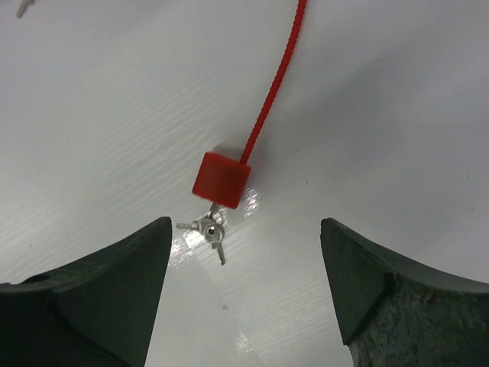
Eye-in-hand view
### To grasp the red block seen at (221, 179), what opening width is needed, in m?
around 0.033m

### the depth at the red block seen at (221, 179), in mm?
around 202mm

